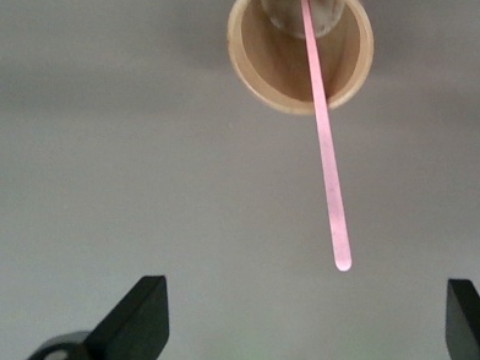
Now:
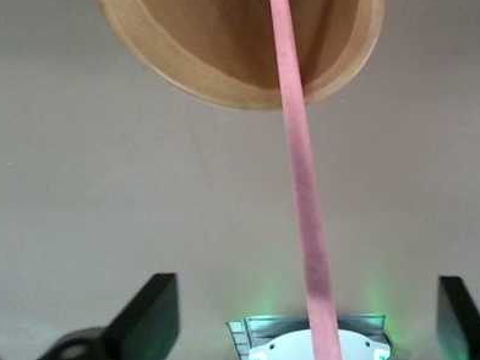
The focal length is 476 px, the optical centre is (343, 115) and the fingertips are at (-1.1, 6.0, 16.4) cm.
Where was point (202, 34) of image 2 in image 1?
[267, 73]
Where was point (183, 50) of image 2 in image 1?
[259, 77]
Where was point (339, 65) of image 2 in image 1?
[347, 87]
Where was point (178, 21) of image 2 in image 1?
[256, 63]
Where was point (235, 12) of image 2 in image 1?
[282, 68]
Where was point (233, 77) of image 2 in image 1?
[285, 95]
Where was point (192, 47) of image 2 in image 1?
[263, 76]
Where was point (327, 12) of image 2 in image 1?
[338, 67]
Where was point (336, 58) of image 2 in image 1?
[345, 84]
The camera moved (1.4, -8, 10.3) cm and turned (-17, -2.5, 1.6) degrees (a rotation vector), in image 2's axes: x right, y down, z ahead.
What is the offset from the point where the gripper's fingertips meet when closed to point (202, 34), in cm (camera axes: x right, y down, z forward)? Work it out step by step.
In image 1: (267, 73)
Lens distortion: small
Without the rotation = (267, 73) rotated by (17, 2.5, -1.6) degrees = (280, -75)
Disparity in y = -75 - 34 = -109 px
Pixels from centre = -75 - 115 = -190 px
Depth = (focal length × move down - pixels from centre × move ahead) / disparity = (476 × (-8) - (-190) × 10.3) / (-109) = (-3808 - (-1957)) / (-109) = -1851 / (-109) = 17.0 cm
Right of the camera = (x - centre x) × depth / focal length = (202 - 343) × 17.0 / 476 = -5.0 cm
Down from the camera = (y - centre y) × depth / focal length = (34 - 115) × 17.0 / 476 = -2.9 cm
From the fingertips = (right, down, depth) - fingertips = (-5.0, -2.9, 17.0) - (-1.1, 6.0, 16.4) = (-3.9, -8.9, 0.6) cm
Would the fingertips close on that exact spot? no
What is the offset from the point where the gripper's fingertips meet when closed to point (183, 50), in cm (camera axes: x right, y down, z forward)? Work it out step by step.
In image 1: (259, 77)
Lens distortion: small
Without the rotation = (259, 77) rotated by (17, 2.5, -1.6) degrees = (272, -70)
Disparity in y = -70 - 50 = -120 px
Pixels from centre = -70 - 115 = -185 px
Depth = (focal length × move down - pixels from centre × move ahead) / disparity = (476 × (-8) - (-185) × 10.3) / (-120) = (-3808 - (-1905.5)) / (-120) = -1902.5 / (-120) = 15.9 cm
Right of the camera = (x - centre x) × depth / focal length = (183 - 343) × 15.9 / 476 = -5.3 cm
Down from the camera = (y - centre y) × depth / focal length = (50 - 115) × 15.9 / 476 = -2.2 cm
From the fingertips = (right, down, depth) - fingertips = (-5.3, -2.2, 15.9) - (-1.1, 6.0, 16.4) = (-4.2, -8.2, -0.5) cm
Would the fingertips close on that exact spot? no
